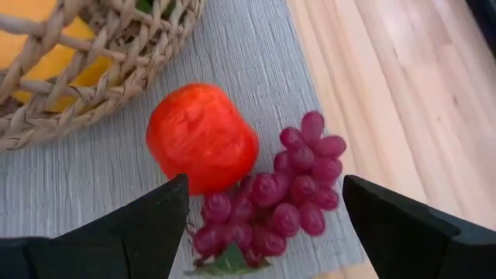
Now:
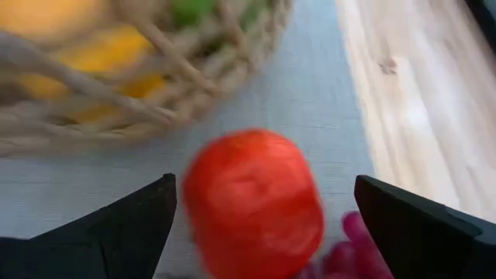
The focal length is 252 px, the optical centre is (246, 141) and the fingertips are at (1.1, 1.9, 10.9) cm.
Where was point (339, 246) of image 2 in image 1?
[278, 155]
